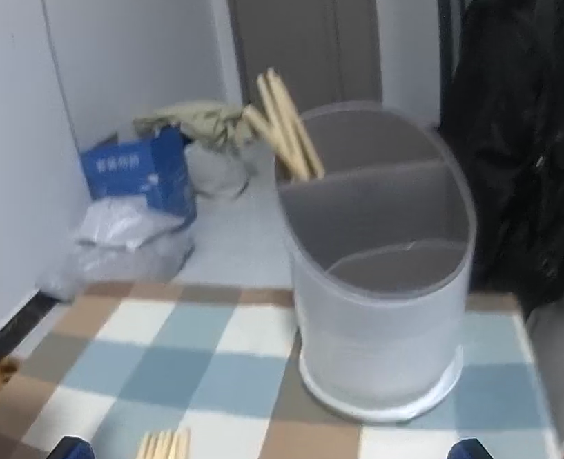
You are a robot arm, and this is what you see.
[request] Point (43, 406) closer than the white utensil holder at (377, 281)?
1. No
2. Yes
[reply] 1.
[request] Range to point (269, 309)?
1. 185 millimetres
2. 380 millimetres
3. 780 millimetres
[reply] 2.
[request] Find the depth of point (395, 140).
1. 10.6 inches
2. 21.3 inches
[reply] 1.
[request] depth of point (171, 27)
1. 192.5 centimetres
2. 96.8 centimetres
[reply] 1.
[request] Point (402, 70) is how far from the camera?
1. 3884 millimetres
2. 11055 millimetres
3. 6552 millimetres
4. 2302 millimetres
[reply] 4.
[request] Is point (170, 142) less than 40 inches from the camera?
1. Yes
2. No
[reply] 2.
